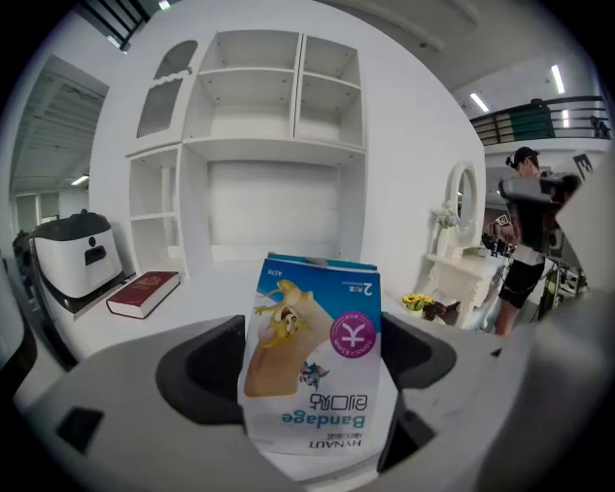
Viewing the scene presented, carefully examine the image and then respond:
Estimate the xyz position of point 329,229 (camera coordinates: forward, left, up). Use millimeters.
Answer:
(821, -127, 91)

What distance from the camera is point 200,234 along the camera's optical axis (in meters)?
0.570

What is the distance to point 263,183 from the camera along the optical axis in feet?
2.336

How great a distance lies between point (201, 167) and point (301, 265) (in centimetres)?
72.7

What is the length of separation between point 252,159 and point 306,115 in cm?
37.7

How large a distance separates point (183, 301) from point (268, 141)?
23.38 inches

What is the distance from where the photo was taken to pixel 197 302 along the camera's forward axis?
0.356 metres

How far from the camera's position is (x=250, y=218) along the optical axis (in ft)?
2.440

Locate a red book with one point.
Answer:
[143, 294]

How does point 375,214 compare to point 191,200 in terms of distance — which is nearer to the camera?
point 191,200

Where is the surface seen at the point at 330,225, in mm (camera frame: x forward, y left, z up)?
(817, -132, 119)

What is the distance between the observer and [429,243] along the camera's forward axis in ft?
3.144

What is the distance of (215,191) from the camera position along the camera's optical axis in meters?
0.679

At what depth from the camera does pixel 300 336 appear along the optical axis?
8.4cm

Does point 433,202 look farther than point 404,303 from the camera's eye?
Yes

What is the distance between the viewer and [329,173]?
0.751 meters

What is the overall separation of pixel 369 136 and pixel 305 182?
493 millimetres

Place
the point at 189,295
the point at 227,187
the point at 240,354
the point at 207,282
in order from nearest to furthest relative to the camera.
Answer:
1. the point at 240,354
2. the point at 189,295
3. the point at 207,282
4. the point at 227,187
